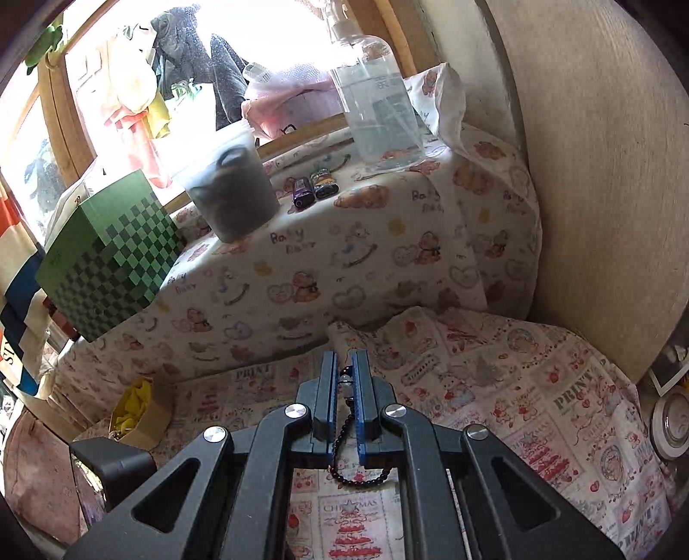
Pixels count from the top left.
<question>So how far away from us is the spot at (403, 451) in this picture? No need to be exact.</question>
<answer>6 centimeters</answer>
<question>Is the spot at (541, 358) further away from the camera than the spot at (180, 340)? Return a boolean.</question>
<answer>false</answer>
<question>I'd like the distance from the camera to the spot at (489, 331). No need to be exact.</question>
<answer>25 centimeters</answer>
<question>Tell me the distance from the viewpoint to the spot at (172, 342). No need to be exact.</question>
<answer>29 centimeters</answer>
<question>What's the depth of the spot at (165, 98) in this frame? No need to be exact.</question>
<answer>43 centimeters</answer>
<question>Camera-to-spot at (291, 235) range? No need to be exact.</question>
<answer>23 centimeters</answer>
